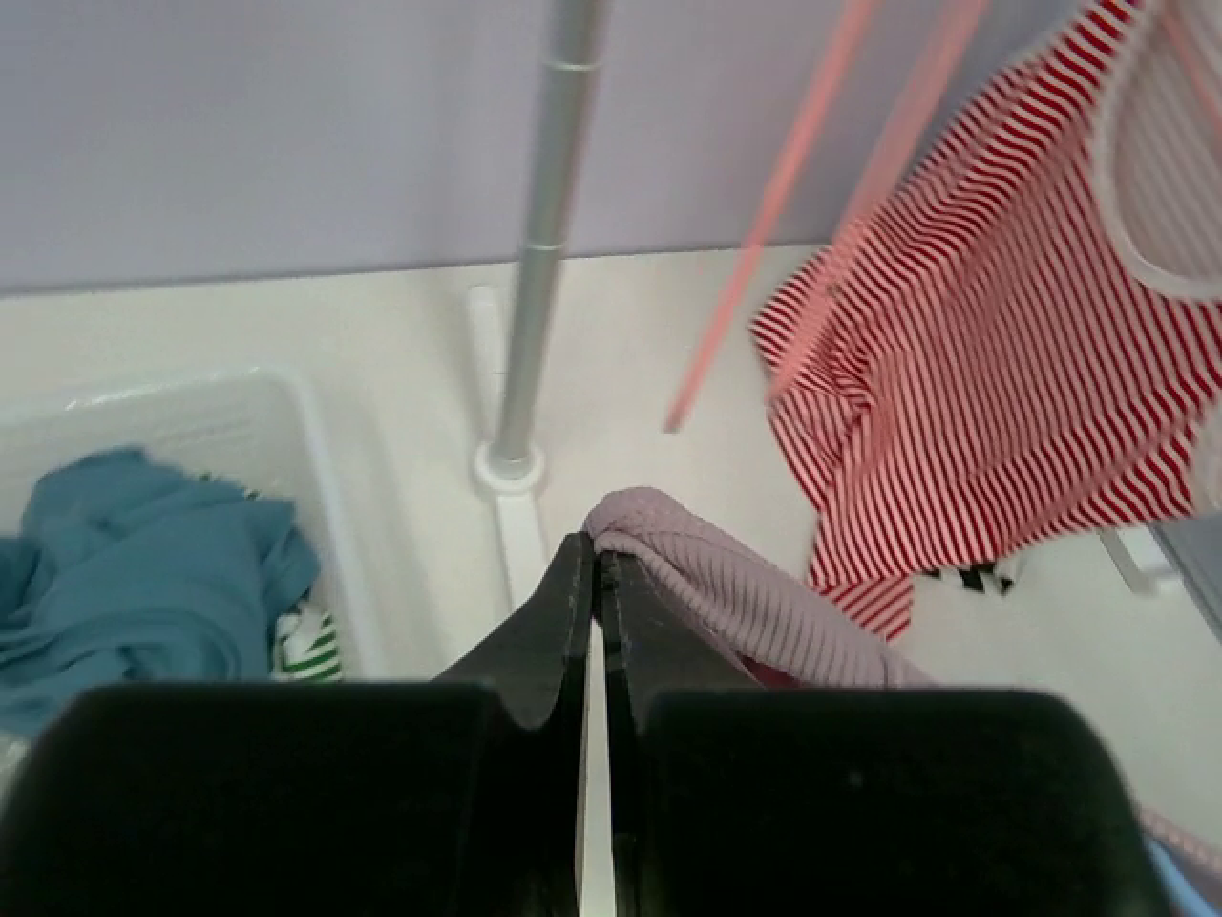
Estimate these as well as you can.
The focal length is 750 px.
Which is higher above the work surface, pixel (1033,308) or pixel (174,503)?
Pixel (1033,308).
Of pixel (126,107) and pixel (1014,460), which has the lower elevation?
Pixel (1014,460).
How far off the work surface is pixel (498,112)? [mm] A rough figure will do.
172 mm.
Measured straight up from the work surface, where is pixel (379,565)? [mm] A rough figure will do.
0 mm.
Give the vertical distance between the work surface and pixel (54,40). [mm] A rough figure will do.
226 mm.
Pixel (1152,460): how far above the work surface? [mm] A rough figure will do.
188 mm.
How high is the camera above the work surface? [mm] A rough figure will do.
530 mm.
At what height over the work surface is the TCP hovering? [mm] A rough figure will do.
393 mm.
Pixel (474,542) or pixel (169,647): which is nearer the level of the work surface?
Pixel (474,542).
